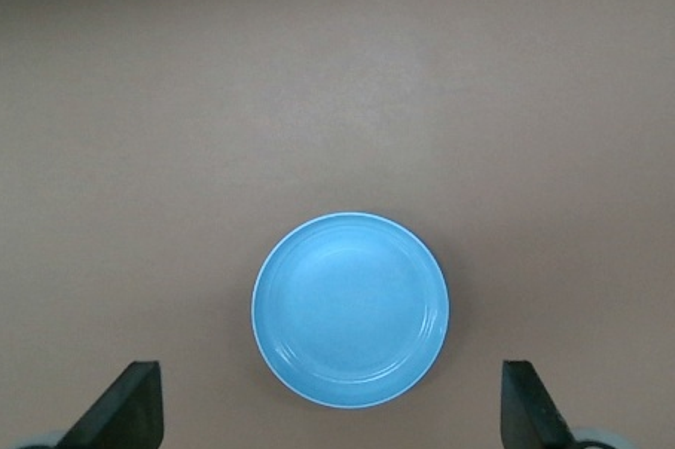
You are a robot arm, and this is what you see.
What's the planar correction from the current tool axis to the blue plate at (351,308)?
Aligning the claw with the blue plate at (351,308) in the tool frame takes 0.010 meters left and 0.134 meters down.
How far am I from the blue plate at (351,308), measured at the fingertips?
The separation between the fingertips and the blue plate at (351,308) measures 0.444 meters.
